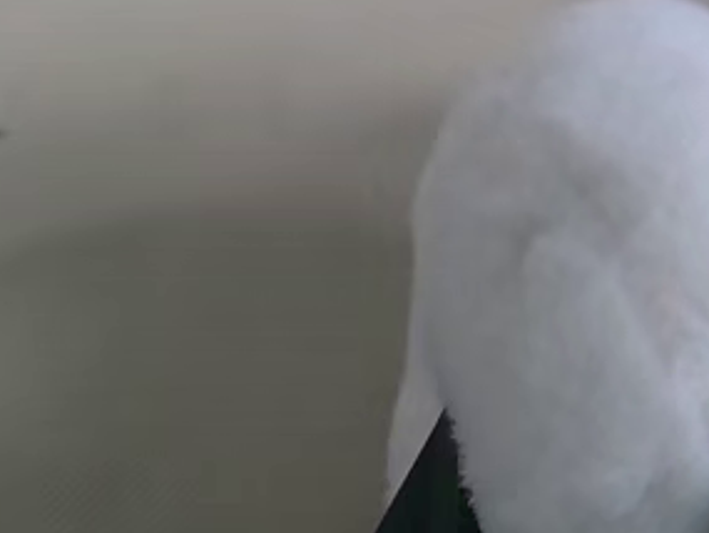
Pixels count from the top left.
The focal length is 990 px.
Measured from the camera, the spot at (394, 23) is 162 mm away.
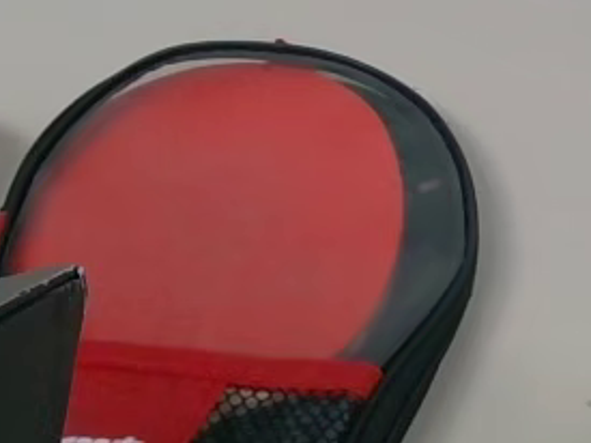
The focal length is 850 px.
Measured from the camera, the spot at (495, 299) is 285 mm away.
